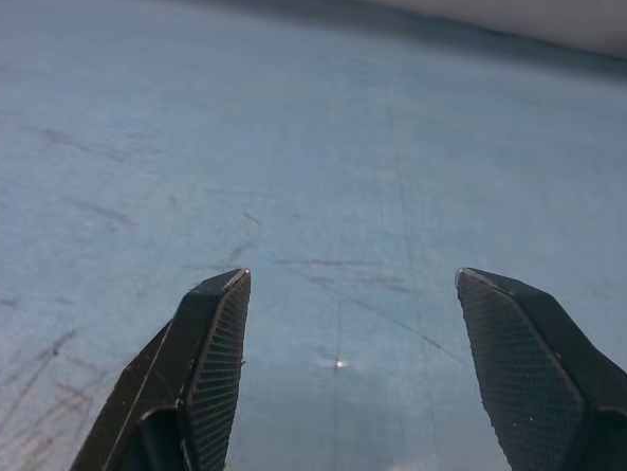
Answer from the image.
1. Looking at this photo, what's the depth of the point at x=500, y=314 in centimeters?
roughly 8.6 centimetres
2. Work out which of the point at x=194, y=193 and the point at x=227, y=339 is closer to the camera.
the point at x=227, y=339
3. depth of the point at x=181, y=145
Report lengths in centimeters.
roughly 21.8 centimetres
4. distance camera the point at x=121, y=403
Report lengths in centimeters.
roughly 6.1 centimetres
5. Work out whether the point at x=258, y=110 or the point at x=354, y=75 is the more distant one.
the point at x=354, y=75
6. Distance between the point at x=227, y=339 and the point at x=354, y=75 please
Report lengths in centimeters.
roughly 28.3 centimetres
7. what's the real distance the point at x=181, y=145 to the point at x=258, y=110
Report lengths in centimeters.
roughly 6.1 centimetres
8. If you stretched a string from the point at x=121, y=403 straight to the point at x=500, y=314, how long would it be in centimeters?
roughly 7.2 centimetres
